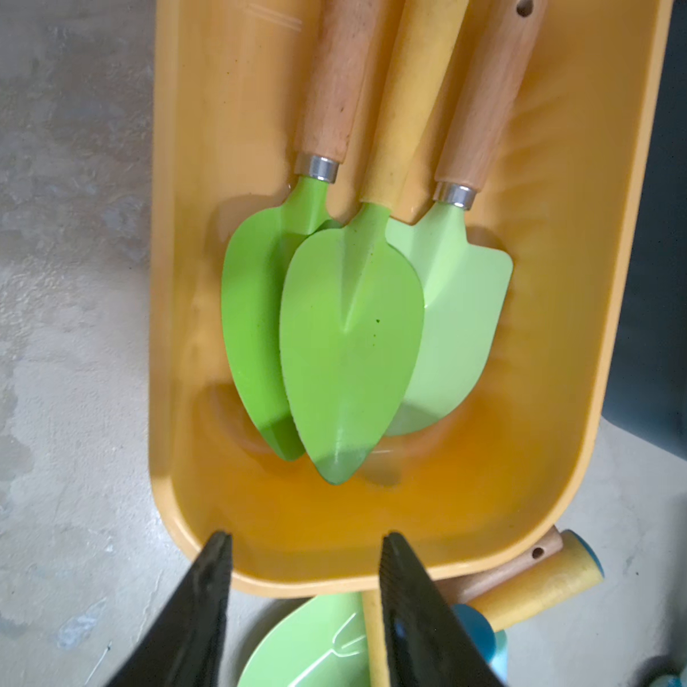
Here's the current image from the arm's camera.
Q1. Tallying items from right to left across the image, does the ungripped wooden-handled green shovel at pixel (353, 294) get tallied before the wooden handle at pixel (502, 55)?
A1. No

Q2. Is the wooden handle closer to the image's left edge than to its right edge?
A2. No

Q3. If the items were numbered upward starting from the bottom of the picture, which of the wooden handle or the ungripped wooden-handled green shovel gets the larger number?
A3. The wooden handle

